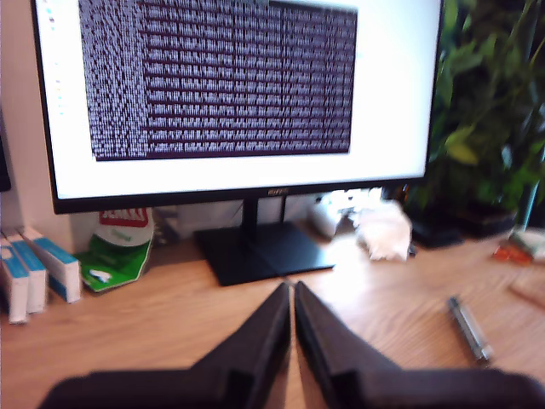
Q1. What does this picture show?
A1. It shows a wooden desk with a large monitor displaying a dark window of text, some small items around it, and a dark gripper in the foreground.

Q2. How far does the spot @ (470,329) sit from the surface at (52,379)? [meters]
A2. 0.429 meters.

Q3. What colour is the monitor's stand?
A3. Black.

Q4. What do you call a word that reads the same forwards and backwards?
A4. It is called a palindrome.

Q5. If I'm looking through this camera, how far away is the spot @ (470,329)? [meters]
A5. 0.433 meters.

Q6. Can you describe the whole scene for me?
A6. A large monitor on a black stand sits on a wooden desk, its screen showing a dark window full of text on a white background. To the left are some white and blue boxes and a green and red package, while leafy green plants and blurry clutter fill the right side. The dark fingers of a gripper reach in from the bottom of the view.

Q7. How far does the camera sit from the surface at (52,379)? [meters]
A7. 0.354 meters.

